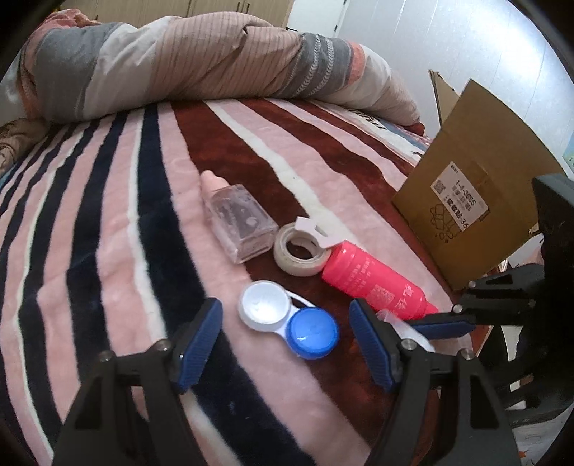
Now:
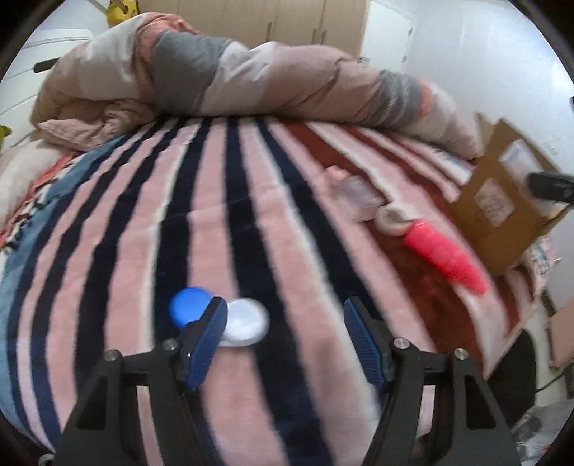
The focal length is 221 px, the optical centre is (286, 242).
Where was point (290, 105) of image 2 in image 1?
[186, 86]
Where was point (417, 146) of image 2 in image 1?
[345, 115]
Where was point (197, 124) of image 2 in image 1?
[81, 133]
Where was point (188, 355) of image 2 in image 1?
on the gripper
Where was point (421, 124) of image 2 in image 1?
[349, 91]
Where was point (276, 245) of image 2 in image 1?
[121, 337]
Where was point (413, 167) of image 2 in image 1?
[341, 142]
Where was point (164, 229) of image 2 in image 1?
[24, 318]
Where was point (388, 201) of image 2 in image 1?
[297, 210]
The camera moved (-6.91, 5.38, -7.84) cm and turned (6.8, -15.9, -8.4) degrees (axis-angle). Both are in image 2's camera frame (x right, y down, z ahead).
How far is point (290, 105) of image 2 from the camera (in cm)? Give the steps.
In image 1: (186, 86)
Lens distortion: too large to triangulate
Depth by eye ≈ 50.0 cm
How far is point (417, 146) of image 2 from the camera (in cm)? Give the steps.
In image 1: (345, 115)
Lens distortion: too large to triangulate
Depth by eye ≈ 52.9 cm
